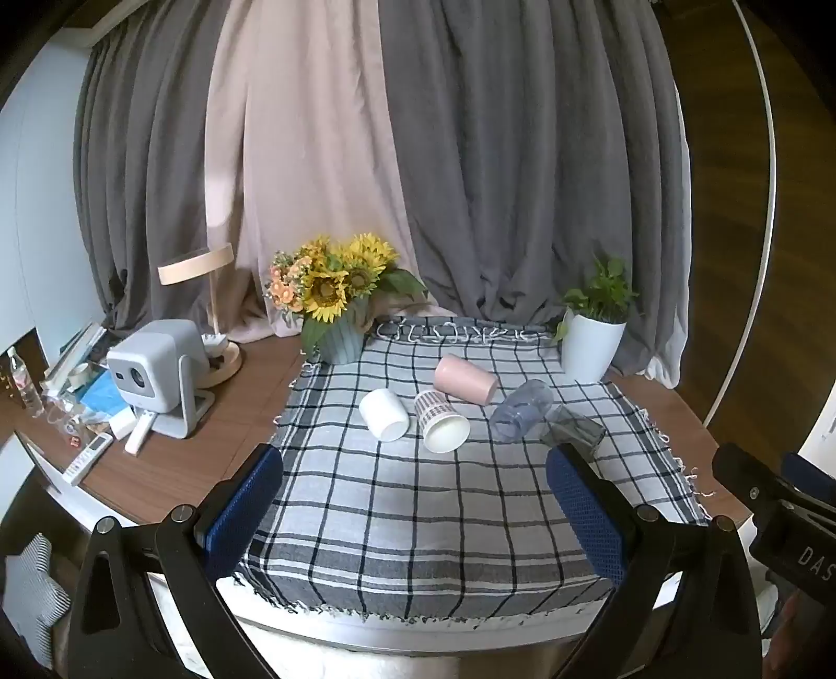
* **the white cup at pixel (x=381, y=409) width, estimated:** 6 centimetres
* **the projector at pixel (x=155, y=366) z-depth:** 39 centimetres
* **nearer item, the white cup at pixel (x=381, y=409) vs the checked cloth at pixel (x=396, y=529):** the checked cloth
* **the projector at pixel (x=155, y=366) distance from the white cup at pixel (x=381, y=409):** 38 centimetres
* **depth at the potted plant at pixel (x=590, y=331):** 58 centimetres
